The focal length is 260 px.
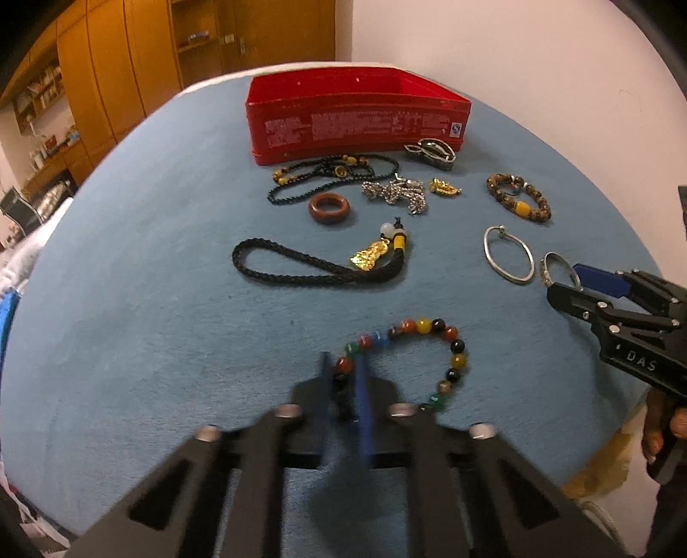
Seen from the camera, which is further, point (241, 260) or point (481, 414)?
point (241, 260)

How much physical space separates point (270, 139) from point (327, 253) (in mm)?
143

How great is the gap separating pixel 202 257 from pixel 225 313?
5.3 cm

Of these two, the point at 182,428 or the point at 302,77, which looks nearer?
the point at 182,428

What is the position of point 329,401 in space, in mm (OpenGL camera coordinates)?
(-5, -39, -88)

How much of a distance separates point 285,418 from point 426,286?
11.1cm

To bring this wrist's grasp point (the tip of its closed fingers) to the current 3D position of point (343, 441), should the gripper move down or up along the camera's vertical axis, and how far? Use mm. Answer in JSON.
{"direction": "down", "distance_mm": 31}

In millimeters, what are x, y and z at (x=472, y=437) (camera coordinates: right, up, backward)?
(39, -44, -64)

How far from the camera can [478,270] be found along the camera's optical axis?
15.9 cm

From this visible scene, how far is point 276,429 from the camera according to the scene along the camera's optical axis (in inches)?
2.72

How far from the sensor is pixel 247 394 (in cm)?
11.4

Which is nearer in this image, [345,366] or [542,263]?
[345,366]

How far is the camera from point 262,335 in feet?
0.43

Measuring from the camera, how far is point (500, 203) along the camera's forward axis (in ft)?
0.68

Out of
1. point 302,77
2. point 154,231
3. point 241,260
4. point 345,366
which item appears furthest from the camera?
point 302,77

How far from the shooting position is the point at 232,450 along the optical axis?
6.5cm

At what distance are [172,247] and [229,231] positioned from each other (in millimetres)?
49

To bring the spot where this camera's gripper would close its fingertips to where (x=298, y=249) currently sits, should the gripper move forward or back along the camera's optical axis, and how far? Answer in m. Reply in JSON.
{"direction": "forward", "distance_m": 0.035}

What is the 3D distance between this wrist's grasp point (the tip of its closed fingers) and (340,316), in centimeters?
2.3

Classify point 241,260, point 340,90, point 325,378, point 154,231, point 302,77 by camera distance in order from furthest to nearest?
point 340,90
point 302,77
point 154,231
point 241,260
point 325,378

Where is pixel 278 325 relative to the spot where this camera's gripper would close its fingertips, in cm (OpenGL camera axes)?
(-3.4, 1.7, -0.5)

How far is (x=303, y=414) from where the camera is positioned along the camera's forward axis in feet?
0.26

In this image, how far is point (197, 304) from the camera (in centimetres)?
14.1

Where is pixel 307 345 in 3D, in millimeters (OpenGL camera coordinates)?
(-18, -27, -130)

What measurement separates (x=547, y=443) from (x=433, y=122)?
11.87 inches

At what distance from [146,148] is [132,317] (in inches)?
15.05

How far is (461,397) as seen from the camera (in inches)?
4.50
